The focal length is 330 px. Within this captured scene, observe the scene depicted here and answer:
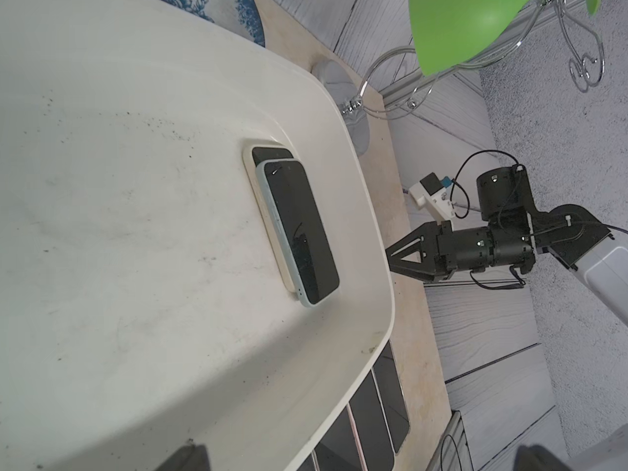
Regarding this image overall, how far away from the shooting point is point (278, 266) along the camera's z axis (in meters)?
0.353

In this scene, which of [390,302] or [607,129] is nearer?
[390,302]

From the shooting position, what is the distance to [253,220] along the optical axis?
0.342 m

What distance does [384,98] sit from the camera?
785 millimetres

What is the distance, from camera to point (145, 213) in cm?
25.6

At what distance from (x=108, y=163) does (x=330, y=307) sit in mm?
253

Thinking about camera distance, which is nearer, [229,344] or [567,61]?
[229,344]

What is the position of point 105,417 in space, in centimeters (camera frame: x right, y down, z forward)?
(-12.1, 10.0, 20.1)

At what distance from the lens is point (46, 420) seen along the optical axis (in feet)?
0.595

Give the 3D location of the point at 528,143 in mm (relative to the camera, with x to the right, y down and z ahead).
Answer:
(447, -179, 659)

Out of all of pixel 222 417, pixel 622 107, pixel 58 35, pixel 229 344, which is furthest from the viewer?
pixel 622 107

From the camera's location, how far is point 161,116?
11.23 inches

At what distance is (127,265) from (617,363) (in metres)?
0.816

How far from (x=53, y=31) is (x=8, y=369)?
0.522 feet

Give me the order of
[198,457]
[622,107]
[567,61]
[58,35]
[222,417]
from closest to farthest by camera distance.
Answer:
1. [198,457]
2. [58,35]
3. [222,417]
4. [622,107]
5. [567,61]

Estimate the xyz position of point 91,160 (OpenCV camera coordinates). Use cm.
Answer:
(-14.1, -4.4, 23.7)

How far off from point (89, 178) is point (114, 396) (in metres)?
0.128

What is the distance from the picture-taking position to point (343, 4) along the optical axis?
55.1 cm

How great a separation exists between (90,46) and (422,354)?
637mm

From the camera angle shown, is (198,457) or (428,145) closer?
(198,457)

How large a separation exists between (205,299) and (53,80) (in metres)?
0.157

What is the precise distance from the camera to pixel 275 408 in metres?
0.269

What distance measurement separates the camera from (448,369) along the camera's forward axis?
73.3 cm
